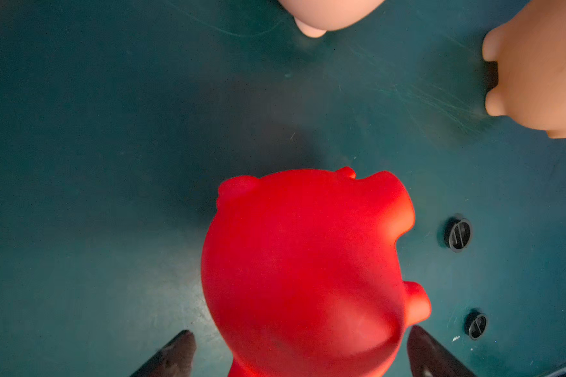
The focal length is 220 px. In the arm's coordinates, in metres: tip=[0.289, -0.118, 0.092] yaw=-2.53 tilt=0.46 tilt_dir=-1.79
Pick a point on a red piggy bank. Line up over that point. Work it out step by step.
Red piggy bank: at (314, 307)
Going straight down, the gripper lands at: (264, 252)
Gap right in the picture ≈ -0.001 m
Gap up in the picture ≈ 0.018 m, ignoring height (the point only appears below the landing spot because of the viewpoint)
Picture right, in the arm's axes = (cos(yaw), sin(yaw)) = (cos(-2.53), sin(-2.53)) = (-0.819, -0.574)
Picture up, in the arm's axes = (-sin(yaw), cos(yaw)) = (0.574, -0.819)
Move = gap right × picture right + gap up × picture up = -0.001 × (-0.819, -0.574) + 0.018 × (0.574, -0.819) = (0.011, -0.014) m
Goal = tip + move = (0.289, -0.118) + (0.011, -0.014) = (0.300, -0.132) m
Length of the move = √(0.011² + (-0.014)²) = 0.018 m
Lined up already (within 0.02 m)? 0.018 < 0.02, so yes
